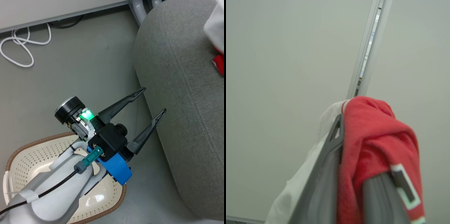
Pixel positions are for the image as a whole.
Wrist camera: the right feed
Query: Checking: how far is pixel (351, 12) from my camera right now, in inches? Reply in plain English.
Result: Along the camera's viewing axis, pixel (351, 12) is 23.2 inches out.
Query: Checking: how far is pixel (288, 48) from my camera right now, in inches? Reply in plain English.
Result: Along the camera's viewing axis, pixel (288, 48) is 23.3 inches out.
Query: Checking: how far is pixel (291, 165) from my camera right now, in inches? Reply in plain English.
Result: Along the camera's viewing axis, pixel (291, 165) is 25.8 inches out.
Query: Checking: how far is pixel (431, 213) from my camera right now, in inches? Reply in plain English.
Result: Along the camera's viewing axis, pixel (431, 213) is 28.7 inches out.
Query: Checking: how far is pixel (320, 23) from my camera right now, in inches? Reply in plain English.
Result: Along the camera's viewing axis, pixel (320, 23) is 23.1 inches out.
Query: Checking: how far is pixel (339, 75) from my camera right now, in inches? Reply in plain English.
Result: Along the camera's viewing axis, pixel (339, 75) is 24.4 inches out.
